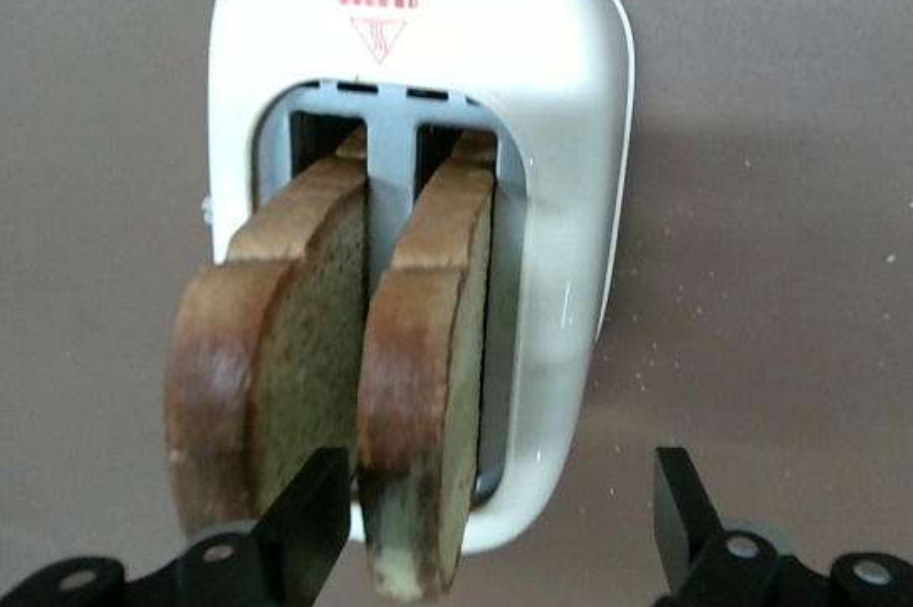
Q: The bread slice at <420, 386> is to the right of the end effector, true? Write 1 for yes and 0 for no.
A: 0
